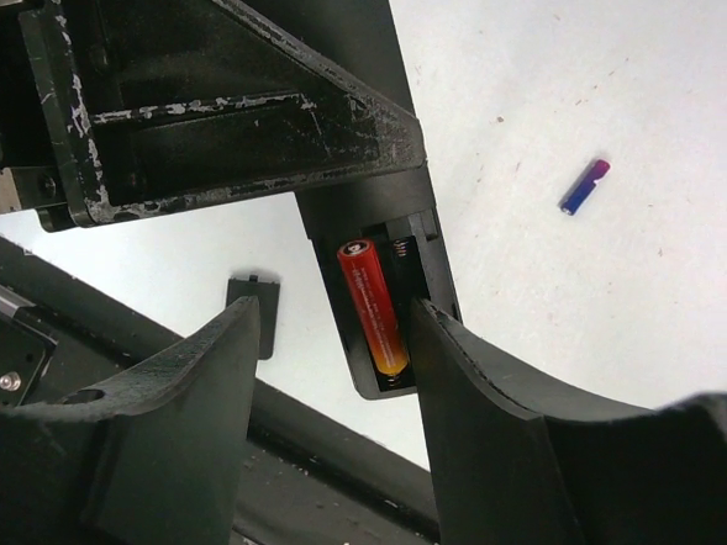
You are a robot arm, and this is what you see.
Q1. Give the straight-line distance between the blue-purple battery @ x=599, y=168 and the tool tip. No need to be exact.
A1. 11 inches

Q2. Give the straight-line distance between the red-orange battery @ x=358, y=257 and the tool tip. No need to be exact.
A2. 1 inch

